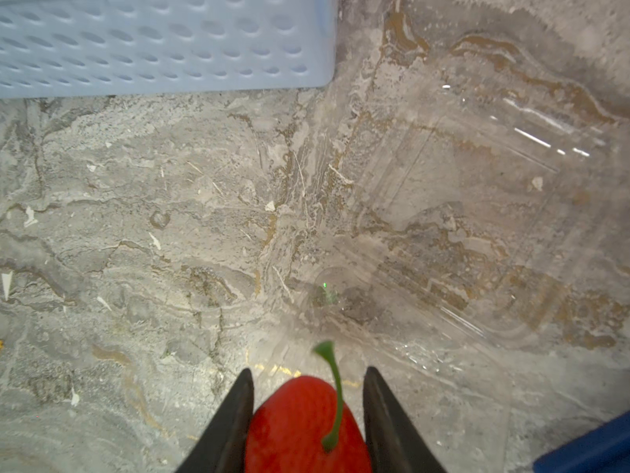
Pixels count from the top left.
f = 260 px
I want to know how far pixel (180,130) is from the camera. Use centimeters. Pixel (180,130) sits about 17.2 cm away.
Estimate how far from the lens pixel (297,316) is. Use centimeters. Close to 15.8 cm.
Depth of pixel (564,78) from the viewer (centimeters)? About 13.8 cm.
